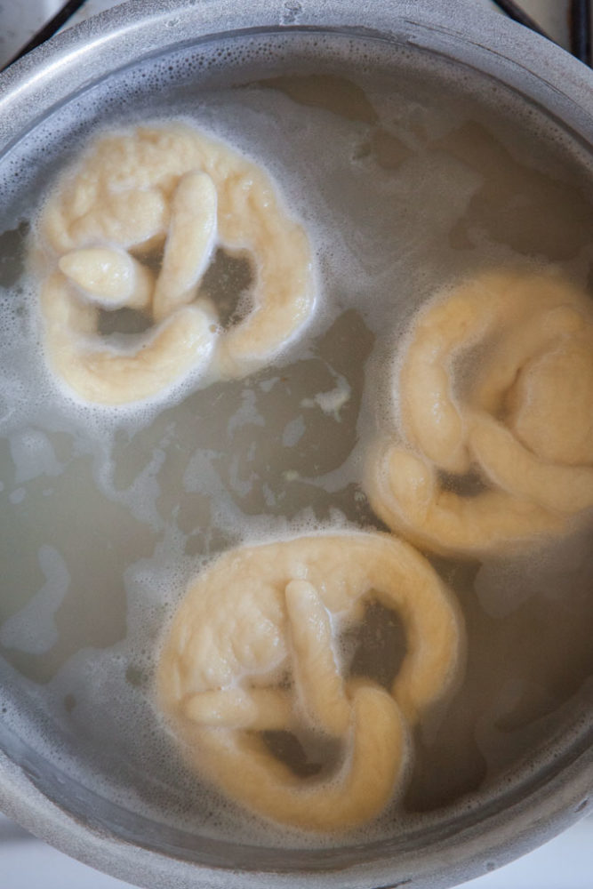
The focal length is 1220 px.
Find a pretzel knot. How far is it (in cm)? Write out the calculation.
Location: (301, 674)
Edges: (213, 783), (411, 548)
Apparent span = √((411 - 213)² + (783 - 548)²) = 307 px
Physical span ≈ 10.5 cm
Distance from the camera = focal length · physical span / apparent span = 1220 · 10.5 / 307 = 41.7 cm
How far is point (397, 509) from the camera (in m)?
0.427
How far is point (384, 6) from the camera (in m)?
0.396
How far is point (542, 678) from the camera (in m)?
0.421
